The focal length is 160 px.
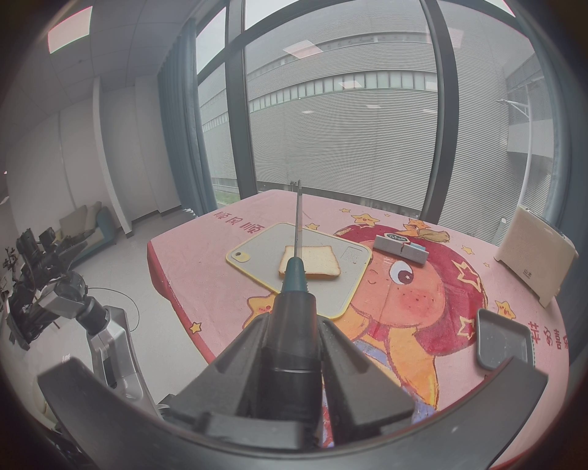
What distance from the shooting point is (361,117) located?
711 mm

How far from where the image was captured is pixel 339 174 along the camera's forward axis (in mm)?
953

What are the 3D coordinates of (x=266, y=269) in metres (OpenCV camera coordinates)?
(-0.048, 0.063, 0.281)

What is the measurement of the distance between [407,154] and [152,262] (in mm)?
1114

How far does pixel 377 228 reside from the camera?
1.293 ft

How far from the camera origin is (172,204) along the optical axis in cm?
278.7

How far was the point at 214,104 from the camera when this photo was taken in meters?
1.304

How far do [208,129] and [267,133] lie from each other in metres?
0.998

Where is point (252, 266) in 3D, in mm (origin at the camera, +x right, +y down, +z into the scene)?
(-75, 60, 288)

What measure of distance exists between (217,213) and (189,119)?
5.412ft

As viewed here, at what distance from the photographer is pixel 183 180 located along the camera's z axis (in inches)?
79.51

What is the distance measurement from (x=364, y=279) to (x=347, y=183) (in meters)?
0.831

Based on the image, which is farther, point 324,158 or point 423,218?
point 324,158

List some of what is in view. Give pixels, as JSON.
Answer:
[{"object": "dark square plate", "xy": [502, 336]}]

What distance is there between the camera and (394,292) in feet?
0.722

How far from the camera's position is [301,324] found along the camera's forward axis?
0.226 ft

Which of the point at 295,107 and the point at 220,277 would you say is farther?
the point at 295,107

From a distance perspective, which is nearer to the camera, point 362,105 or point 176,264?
point 176,264
